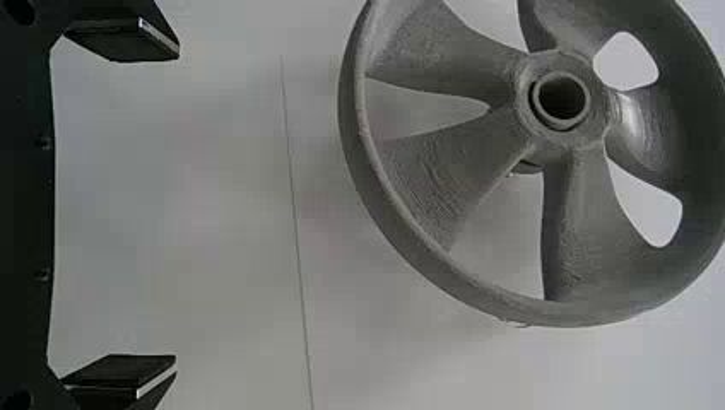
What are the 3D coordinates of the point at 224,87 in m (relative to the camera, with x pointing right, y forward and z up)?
(-0.137, 0.361, 0.119)

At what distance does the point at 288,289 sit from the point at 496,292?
0.186 meters

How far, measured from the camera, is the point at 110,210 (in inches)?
13.24

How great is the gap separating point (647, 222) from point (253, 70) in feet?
1.316

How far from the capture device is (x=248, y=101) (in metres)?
0.358

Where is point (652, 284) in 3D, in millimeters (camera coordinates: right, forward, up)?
(184, 234, -49)

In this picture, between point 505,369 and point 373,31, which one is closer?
point 373,31

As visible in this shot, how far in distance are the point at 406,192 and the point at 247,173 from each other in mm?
179

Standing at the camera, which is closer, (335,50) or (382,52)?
(382,52)

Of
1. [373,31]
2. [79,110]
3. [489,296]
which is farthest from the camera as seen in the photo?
[79,110]

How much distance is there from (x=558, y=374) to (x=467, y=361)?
3.07 inches

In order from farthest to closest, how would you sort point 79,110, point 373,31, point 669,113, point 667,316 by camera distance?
1. point 79,110
2. point 667,316
3. point 669,113
4. point 373,31

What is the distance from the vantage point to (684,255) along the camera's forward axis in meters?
0.244

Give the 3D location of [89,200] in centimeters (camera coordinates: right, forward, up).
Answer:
(-25.4, 33.8, 0.7)

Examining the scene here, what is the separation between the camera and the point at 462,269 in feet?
0.661

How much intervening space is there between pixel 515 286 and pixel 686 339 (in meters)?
0.153

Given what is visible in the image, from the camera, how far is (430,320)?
0.319m

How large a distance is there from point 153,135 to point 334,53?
0.193 metres

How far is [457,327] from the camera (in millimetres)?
319

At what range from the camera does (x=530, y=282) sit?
32.6 cm

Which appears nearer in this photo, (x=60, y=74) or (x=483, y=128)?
(x=483, y=128)

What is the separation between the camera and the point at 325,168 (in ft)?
1.134

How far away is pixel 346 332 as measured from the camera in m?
0.317
